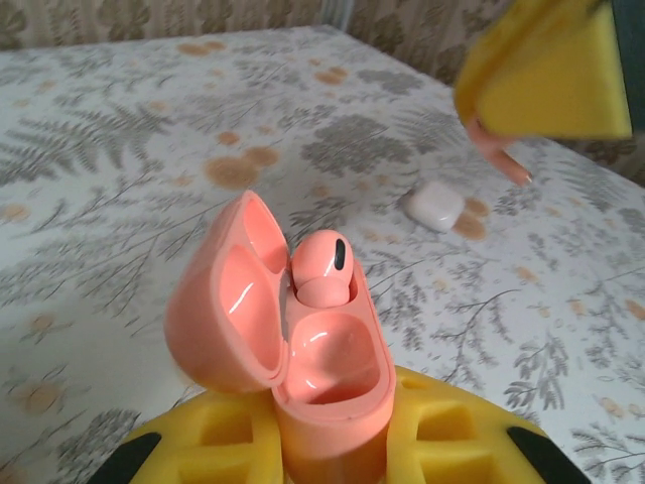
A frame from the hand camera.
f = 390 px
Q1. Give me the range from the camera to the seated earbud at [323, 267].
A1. 88 millimetres

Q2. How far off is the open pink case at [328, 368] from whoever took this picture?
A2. 73 millimetres

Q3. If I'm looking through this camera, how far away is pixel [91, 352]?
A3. 199 millimetres

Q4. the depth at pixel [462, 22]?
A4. 654 millimetres

